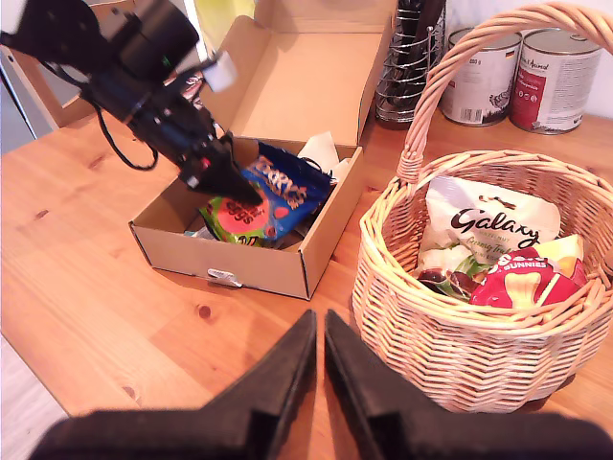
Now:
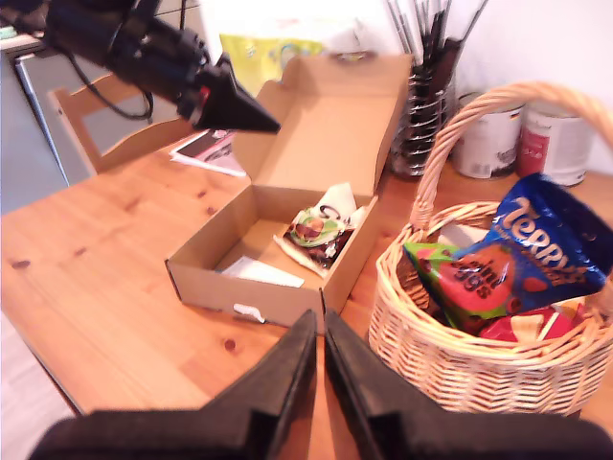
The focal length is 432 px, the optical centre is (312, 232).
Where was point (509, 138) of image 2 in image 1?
[503, 79]
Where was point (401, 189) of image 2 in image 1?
[387, 138]
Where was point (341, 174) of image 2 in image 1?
[322, 123]
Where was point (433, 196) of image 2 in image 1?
[423, 146]
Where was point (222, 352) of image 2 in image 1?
[197, 320]
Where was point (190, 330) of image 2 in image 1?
[161, 296]
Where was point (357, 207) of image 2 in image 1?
[340, 159]
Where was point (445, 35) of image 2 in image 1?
out of view
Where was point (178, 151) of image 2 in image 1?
hidden
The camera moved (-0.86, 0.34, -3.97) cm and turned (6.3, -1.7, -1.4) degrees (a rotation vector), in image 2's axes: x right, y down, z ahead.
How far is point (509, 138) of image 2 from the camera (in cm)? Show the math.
Same point in image 1: (503, 79)
Lens distortion: small
Corrected for the turn = (503, 79) rotated by (-6.3, 1.7, 1.4) degrees = (515, 134)
Shift in x = 515 - 509 = 6 px, too small to triangulate
Depth ~ 67.0 cm
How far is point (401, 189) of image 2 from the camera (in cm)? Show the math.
Same point in image 1: (387, 138)
Lens distortion: small
Corrected for the turn = (387, 138) rotated by (-6.3, 1.7, 1.4) degrees = (401, 188)
Shift in y = 188 - 189 = -1 px, too small to triangulate
Depth ~ 70.8 cm
